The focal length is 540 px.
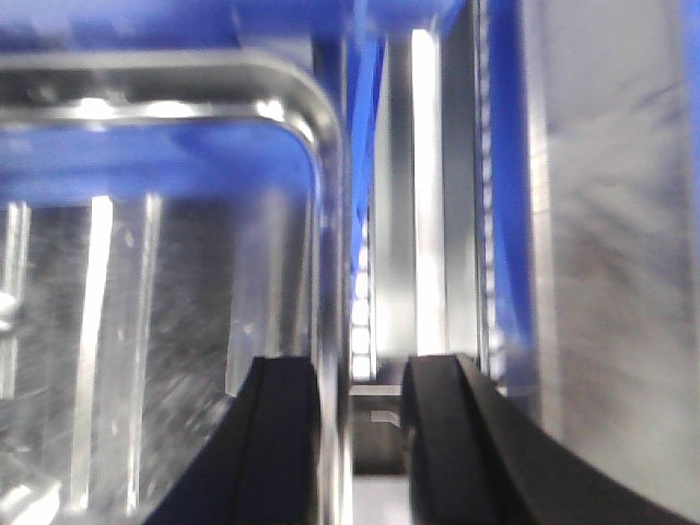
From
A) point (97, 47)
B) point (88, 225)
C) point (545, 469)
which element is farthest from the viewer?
point (88, 225)

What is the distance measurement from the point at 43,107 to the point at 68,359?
0.108 meters

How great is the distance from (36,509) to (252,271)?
13.1 cm

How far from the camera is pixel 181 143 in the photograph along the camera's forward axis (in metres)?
0.195

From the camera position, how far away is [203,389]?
23.3 centimetres

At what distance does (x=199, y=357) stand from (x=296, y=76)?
0.423 ft

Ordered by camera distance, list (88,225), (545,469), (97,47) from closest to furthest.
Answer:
(545,469)
(97,47)
(88,225)

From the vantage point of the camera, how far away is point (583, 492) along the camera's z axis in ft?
0.218

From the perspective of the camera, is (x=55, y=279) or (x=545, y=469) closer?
(x=545, y=469)

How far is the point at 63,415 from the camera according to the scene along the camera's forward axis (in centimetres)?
23.2

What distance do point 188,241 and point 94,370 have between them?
0.069 meters

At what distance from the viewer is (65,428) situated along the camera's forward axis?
0.232m

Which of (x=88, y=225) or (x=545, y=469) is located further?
(x=88, y=225)

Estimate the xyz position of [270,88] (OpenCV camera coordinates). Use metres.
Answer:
(-0.025, -0.050, 0.173)

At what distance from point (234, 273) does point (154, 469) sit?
0.089 m

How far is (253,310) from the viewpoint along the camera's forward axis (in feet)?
0.759

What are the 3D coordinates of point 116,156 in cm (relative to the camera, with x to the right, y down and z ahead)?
(-8.7, -3.2, 20.3)

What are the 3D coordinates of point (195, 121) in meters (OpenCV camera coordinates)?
(-0.053, -0.042, 0.187)

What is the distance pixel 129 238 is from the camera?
233 millimetres

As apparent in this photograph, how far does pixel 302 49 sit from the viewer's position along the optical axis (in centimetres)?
18.8

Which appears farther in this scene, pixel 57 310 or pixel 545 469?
pixel 57 310

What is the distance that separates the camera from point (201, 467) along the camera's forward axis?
78 mm

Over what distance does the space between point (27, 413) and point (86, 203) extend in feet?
0.303
